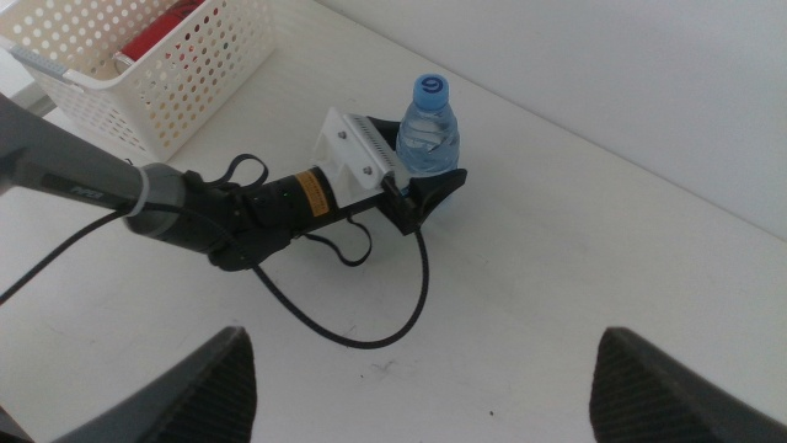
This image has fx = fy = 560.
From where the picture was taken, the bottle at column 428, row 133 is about 52.5cm away.
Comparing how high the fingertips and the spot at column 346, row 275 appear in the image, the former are lower.
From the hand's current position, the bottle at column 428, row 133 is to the right.
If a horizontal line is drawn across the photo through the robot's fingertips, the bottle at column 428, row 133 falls above it.
